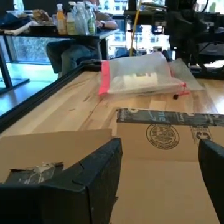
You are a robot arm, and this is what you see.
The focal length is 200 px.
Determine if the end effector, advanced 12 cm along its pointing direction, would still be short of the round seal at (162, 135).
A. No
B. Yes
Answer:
B
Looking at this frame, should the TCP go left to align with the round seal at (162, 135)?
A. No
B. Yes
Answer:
A
